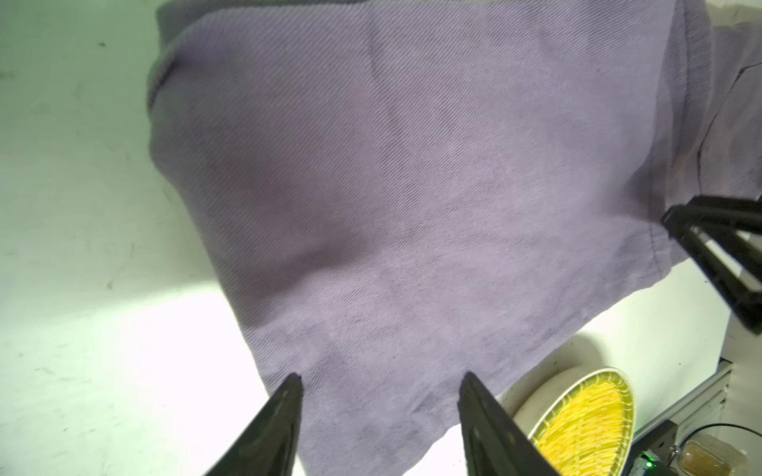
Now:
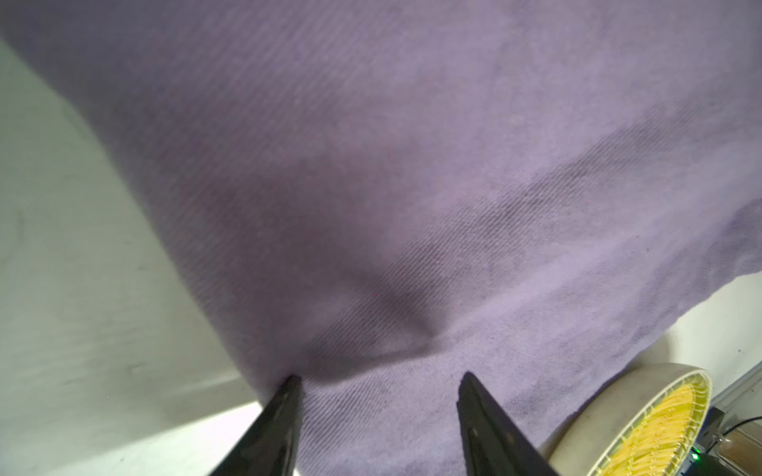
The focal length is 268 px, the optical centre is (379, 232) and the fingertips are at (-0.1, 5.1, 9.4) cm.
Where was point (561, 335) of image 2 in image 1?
[481, 331]
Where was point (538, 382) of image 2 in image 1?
[466, 368]
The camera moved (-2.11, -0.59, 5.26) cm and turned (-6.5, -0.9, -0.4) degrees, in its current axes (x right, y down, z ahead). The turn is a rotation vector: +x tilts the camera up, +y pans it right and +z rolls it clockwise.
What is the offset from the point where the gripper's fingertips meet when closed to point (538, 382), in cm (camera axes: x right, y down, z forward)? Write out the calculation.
Same point in image 1: (466, 368)
Lens distortion: small
Without the rotation = (466, 368) rotated by (6.5, 0.9, 0.4) degrees = (465, 333)
Shift in x = 465 - 538 = -73 px
Pixels from centre = 465 - 379 = 86 px
Depth = (focal length · move right - pixels from centre · move ahead) / shift = (268 · (-2.11) - 86 · 5.26) / (-73) = (-565.48 - 452.36) / (-73) = -1017.84 / (-73) = 13.9 cm
Right of the camera ≈ 8.2 cm
Down from the camera ≈ 7.2 cm
Offset = (right, down, depth) - fingertips = (8.2, 7.2, 13.9) - (-0.1, 5.1, 9.4) = (8.3, 2.1, 4.5) cm
Would closing now pinch that exact spot? no
